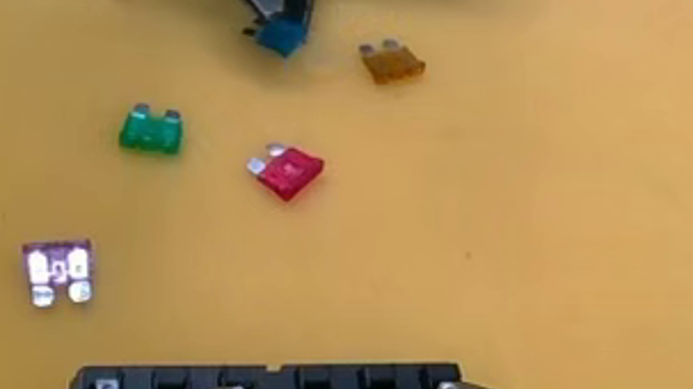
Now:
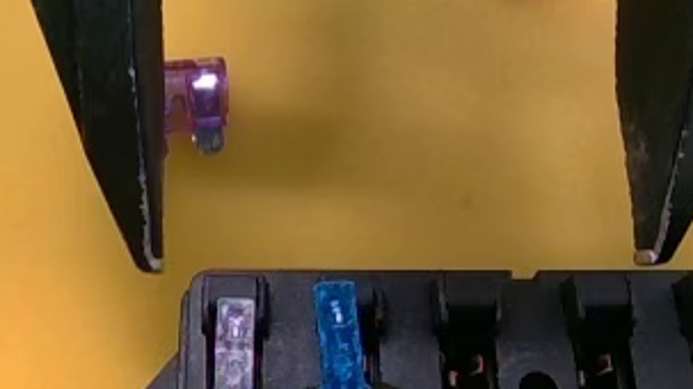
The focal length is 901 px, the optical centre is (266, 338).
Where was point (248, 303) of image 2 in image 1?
[114, 382]
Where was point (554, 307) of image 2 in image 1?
[290, 385]
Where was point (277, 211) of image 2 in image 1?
[126, 338]
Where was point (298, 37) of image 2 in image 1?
[138, 228]
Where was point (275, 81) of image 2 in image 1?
[123, 256]
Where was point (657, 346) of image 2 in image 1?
out of view
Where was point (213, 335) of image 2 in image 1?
out of view
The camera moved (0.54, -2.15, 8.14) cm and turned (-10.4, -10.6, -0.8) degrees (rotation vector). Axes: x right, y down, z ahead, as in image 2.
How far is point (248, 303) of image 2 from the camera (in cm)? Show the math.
Match in image 1: (114, 382)
Lens distortion: small
Without the rotation = (114, 382) rotated by (10.4, 10.6, 0.8) degrees = (283, 217)
Disparity in y = 217 − 303 = -86 px
Pixels from centre = 217 − 338 = -121 px
Depth = (focal length × move down − pixels from centre × move ahead) / disparity = (901 × (-2.15) − (-121) × 8.14) / (-86) = (-1937.15 − (-984.94)) / (-86) = -952.21 / (-86) = 11.1 cm
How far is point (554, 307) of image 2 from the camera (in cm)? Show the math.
Match in image 1: (290, 385)
Lens distortion: small
Without the rotation = (290, 385) rotated by (10.4, 10.6, 0.8) degrees = (461, 221)
Disparity in x = 461 − 554 = -93 px
Pixels from centre = 461 − 266 = 195 px
Depth = (focal length × move right − pixels from centre × move ahead) / disparity = (901 × 0.54 − 195 × 8.14) / (-93) = (486.54 − 1587.3) / (-93) = -1100.76 / (-93) = 11.8 cm
